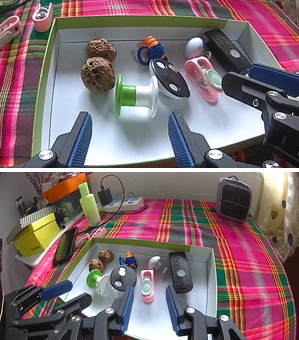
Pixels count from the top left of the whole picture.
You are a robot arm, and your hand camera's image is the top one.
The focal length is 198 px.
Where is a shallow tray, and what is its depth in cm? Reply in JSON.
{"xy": [46, 73], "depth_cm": 15.5}
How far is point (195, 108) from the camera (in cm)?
17.6
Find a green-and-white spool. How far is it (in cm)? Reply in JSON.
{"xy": [136, 96], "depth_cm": 15.1}
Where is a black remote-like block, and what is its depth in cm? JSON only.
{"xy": [226, 53], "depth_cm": 19.8}
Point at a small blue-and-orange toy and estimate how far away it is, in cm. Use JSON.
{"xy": [151, 51], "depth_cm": 19.3}
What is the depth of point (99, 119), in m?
0.16
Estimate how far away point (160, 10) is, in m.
0.28
